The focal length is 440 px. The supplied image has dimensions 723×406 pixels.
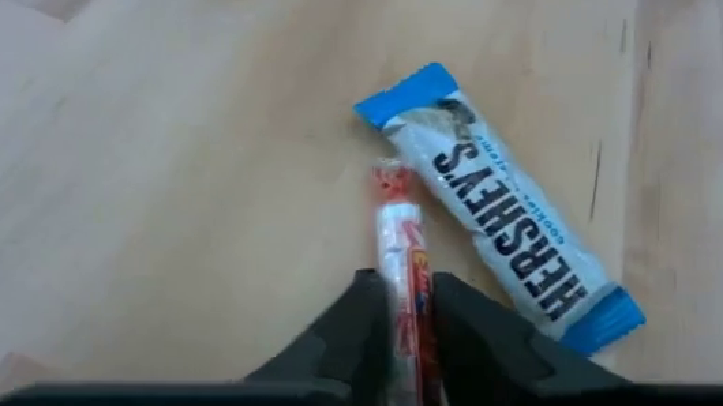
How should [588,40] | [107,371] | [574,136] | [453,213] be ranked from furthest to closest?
[588,40], [574,136], [453,213], [107,371]

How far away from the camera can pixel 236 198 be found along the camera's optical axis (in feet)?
0.360

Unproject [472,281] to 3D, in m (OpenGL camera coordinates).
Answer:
(0.029, -0.020, -0.113)

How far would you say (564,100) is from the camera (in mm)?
152

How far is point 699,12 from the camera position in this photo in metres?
0.197

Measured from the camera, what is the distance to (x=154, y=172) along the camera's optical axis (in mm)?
108

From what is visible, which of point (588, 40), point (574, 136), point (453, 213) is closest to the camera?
point (453, 213)

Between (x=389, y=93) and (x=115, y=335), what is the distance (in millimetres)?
90

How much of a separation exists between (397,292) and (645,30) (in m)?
0.164

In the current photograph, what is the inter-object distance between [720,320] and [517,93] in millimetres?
91

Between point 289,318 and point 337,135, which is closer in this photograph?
point 289,318

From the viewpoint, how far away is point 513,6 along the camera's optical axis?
16.8 centimetres

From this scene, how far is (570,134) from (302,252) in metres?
0.098

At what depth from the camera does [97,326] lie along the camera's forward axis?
91mm

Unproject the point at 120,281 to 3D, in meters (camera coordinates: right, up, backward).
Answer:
(-0.052, -0.017, -0.095)

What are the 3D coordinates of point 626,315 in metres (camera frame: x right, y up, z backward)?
(0.065, -0.027, -0.106)

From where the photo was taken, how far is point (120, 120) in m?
0.112

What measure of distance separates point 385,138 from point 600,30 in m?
0.111

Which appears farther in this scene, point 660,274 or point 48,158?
point 660,274

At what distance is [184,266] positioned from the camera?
0.327ft

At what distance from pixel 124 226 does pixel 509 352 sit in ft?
0.281

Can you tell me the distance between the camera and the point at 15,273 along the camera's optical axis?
9.2 centimetres

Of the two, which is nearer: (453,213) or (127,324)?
(127,324)
